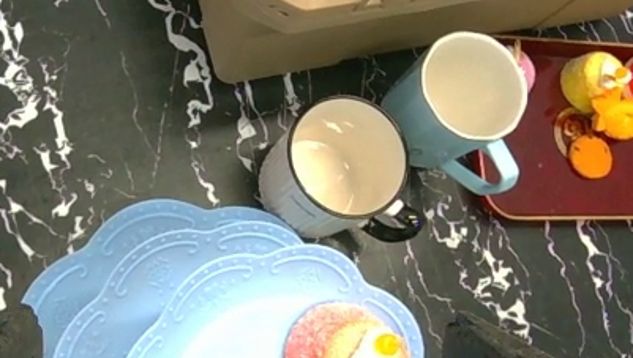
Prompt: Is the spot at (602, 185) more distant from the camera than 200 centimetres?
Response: no

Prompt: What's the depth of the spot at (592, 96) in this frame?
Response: 64.4 centimetres

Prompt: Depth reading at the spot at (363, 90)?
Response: 60.4 centimetres

